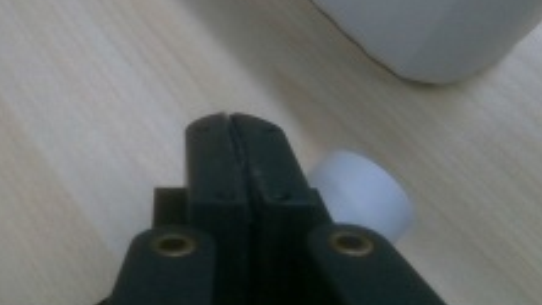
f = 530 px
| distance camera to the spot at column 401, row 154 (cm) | 16.0 |
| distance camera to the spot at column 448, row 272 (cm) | 14.9 |
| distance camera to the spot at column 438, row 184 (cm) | 15.9 |
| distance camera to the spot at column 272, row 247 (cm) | 8.0 |
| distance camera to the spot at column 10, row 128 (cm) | 13.5 |
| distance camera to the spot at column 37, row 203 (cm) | 12.9 |
